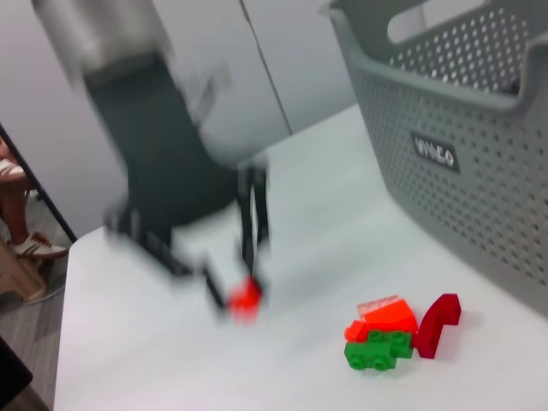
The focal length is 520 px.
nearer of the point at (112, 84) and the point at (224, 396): point at (112, 84)
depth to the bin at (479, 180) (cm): 32.2
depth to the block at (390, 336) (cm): 35.7
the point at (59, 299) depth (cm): 220.6
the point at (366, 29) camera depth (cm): 48.2
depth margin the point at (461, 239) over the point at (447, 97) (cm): 8.4
